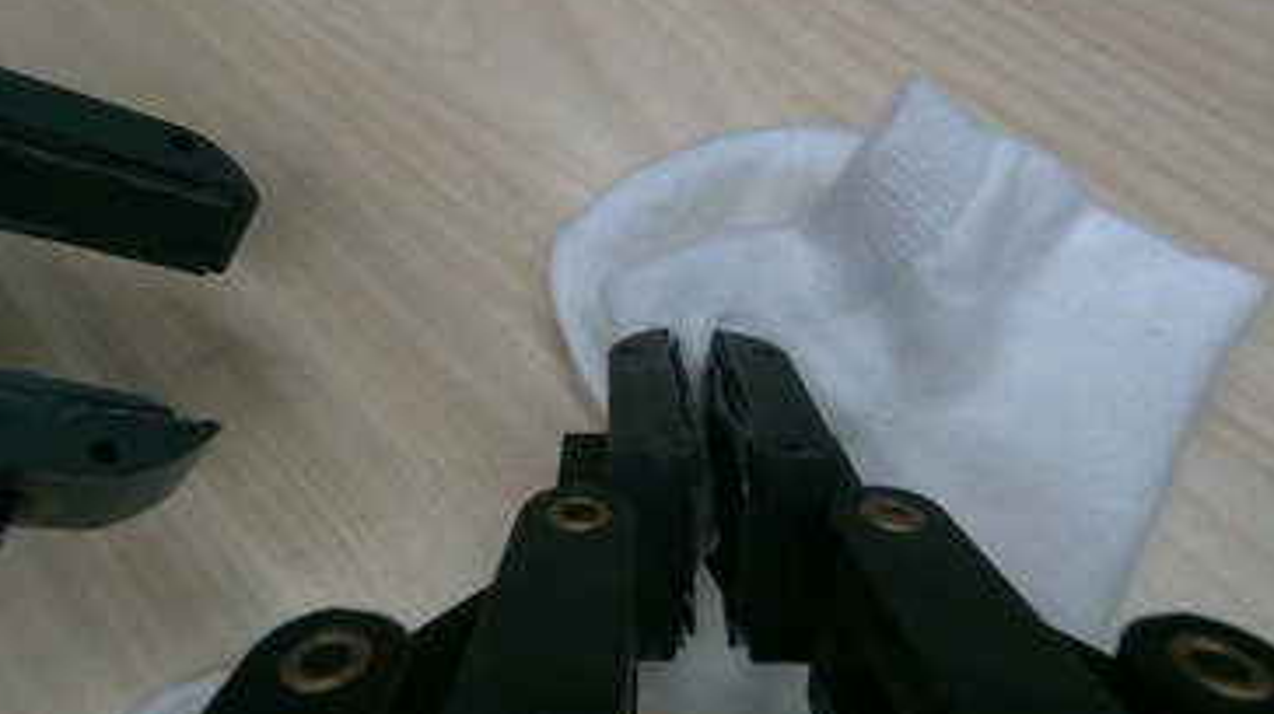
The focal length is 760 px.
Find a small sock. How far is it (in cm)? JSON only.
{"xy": [971, 330], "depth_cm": 10.7}
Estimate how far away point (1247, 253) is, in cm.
13.1
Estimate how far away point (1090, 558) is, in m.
0.09
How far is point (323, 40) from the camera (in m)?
0.16
